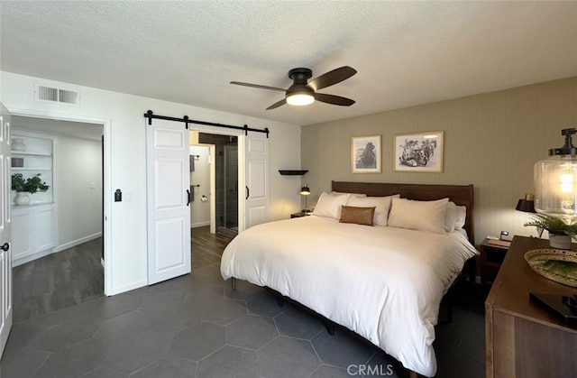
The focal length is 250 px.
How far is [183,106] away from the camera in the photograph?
360cm

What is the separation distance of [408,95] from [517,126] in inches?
49.4

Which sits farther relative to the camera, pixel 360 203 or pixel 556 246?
pixel 360 203

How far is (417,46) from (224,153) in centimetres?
502

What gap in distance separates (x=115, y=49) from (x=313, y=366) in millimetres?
2892

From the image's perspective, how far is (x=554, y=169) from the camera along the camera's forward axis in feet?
3.94

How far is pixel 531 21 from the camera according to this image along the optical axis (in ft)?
5.42

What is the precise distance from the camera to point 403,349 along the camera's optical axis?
158cm

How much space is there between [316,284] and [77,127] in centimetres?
464

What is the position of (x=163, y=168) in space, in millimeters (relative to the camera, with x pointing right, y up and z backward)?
(-1683, 279, -3424)

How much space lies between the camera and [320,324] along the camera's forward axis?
2.45m

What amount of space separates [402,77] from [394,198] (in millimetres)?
1678

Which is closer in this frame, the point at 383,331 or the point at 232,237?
the point at 383,331

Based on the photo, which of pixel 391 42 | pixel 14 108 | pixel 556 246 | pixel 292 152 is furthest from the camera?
pixel 292 152

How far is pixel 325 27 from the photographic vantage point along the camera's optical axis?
1721 millimetres

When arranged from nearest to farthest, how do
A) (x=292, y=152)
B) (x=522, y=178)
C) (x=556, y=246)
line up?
(x=556, y=246) → (x=522, y=178) → (x=292, y=152)

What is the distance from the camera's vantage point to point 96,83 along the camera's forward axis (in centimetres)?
275

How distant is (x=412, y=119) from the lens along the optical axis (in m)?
3.76

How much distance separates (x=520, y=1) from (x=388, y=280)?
187 cm

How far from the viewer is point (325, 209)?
4027mm

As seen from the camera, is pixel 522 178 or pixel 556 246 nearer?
pixel 556 246

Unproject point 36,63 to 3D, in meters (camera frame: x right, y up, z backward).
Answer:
(-2.24, 1.11, -2.25)

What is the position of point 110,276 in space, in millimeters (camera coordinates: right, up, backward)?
(-2124, -1043, -3031)
